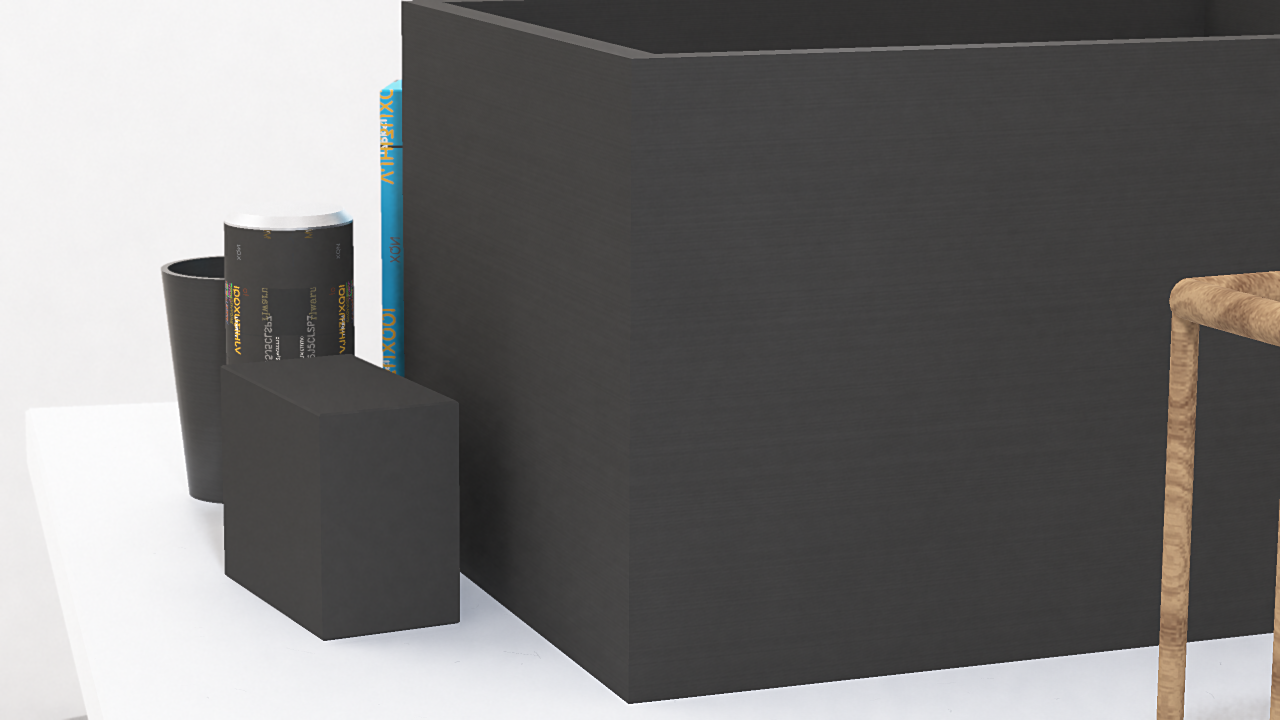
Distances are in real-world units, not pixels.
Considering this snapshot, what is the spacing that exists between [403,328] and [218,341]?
0.258 feet

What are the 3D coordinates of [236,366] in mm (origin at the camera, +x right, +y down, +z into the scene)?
(-156, 3, 1202)

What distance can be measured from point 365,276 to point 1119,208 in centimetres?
285.5

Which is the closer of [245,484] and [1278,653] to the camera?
[1278,653]

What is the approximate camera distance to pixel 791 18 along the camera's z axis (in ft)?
4.279

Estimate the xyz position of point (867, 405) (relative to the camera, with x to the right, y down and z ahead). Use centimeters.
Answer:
(7.8, 1.6, 107.2)

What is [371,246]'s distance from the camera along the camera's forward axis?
12.796 ft

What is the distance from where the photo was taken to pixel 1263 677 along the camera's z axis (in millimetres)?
1094

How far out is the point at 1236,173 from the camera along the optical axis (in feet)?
3.638

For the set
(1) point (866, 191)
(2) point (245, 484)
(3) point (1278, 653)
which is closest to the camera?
(3) point (1278, 653)

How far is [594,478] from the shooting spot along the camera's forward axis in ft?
3.533

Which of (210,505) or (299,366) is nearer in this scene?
(299,366)

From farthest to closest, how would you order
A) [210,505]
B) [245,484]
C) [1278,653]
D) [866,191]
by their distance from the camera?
1. [210,505]
2. [245,484]
3. [866,191]
4. [1278,653]

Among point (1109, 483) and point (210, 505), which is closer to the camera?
point (1109, 483)

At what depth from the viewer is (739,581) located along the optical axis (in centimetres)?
106.6

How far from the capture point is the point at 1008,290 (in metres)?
1.084

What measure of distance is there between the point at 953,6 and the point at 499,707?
0.426m

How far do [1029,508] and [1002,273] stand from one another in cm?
8.6

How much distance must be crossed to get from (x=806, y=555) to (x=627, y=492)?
0.071 metres

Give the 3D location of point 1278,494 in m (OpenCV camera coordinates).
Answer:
(0.234, 0.049, 1.140)

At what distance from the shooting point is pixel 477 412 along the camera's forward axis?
1.196 meters

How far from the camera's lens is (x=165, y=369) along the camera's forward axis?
147.88 inches

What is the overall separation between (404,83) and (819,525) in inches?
11.64
